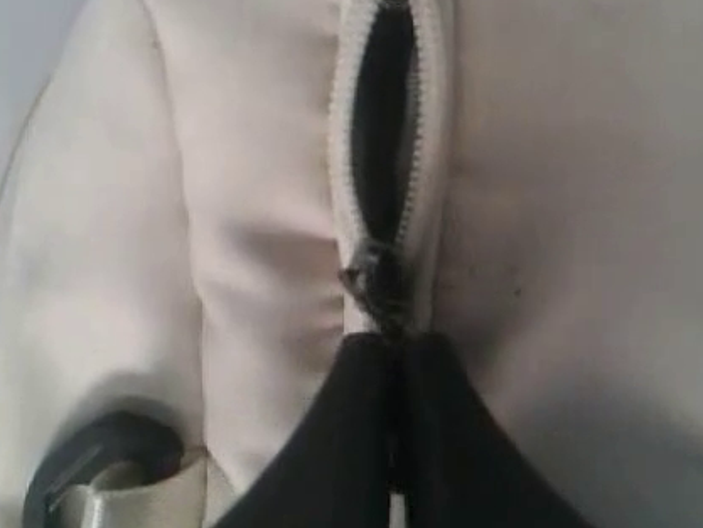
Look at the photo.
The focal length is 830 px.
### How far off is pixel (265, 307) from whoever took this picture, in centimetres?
Approx. 14.1 cm.

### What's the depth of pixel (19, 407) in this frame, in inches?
Approx. 6.5 in.

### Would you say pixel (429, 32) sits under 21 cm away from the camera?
Yes.

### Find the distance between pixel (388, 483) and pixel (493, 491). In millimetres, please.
Approx. 24 mm.

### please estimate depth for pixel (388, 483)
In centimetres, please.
Approx. 10.2 cm.

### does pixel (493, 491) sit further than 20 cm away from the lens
No.

